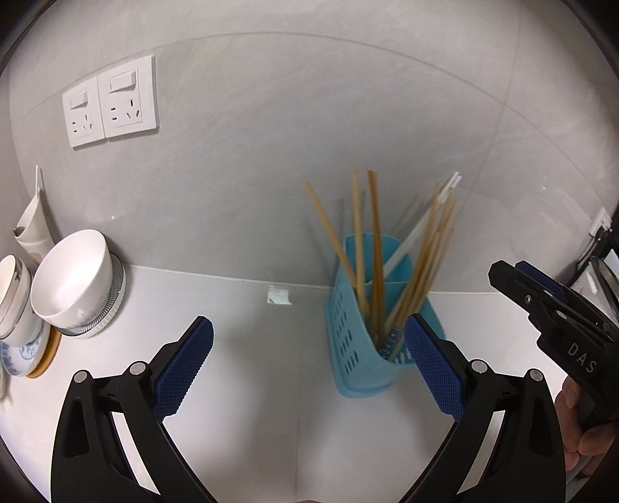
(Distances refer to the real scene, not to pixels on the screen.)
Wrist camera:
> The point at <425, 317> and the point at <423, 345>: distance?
14.8 centimeters
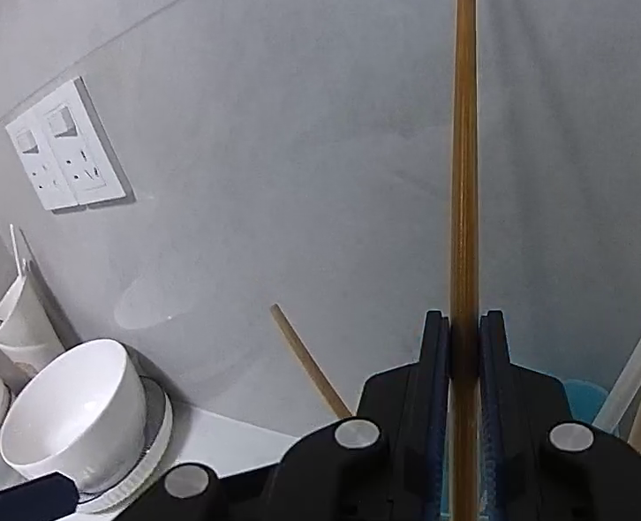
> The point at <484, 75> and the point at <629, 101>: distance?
5.2 centimeters
